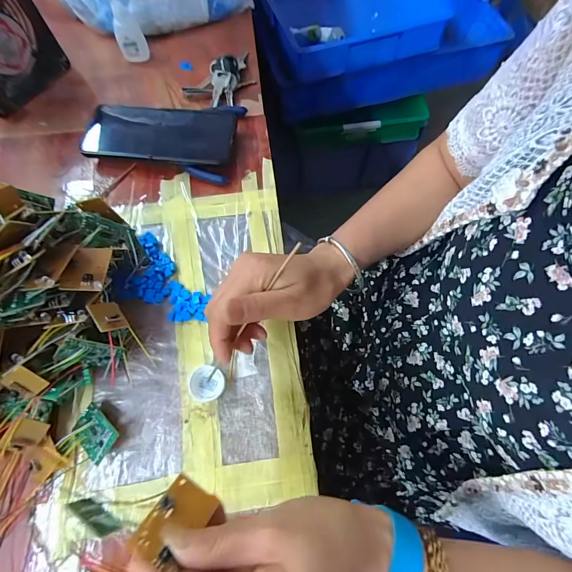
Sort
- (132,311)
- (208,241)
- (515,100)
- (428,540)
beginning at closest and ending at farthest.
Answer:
(428,540)
(515,100)
(132,311)
(208,241)

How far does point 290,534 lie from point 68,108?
55.7 cm

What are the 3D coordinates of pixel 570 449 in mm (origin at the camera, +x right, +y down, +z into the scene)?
(150, 86, 171)

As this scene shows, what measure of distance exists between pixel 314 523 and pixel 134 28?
60.8cm

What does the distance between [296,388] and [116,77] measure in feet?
1.572

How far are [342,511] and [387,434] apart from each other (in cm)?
19.5

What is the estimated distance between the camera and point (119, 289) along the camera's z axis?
12.88 inches

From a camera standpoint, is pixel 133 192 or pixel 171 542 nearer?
pixel 171 542

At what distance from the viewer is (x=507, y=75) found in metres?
0.244

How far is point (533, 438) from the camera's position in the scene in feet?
0.622

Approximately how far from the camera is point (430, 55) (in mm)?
793

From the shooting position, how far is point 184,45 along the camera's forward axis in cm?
48.5

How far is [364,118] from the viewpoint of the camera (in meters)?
0.901

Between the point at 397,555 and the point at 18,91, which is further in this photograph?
the point at 18,91

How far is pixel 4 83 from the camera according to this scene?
0.434 meters

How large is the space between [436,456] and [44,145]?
59.7 cm

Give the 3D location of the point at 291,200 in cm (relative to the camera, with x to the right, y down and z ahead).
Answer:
(2.3, -32.9, 124.6)

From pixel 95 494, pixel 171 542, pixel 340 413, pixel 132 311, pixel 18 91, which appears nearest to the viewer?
pixel 171 542

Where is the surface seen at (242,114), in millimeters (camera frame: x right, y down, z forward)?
(-57, -225, 425)

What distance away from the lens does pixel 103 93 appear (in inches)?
17.50

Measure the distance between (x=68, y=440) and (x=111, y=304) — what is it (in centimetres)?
12.1

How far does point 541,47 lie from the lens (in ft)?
0.694

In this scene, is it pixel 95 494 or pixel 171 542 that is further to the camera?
pixel 95 494
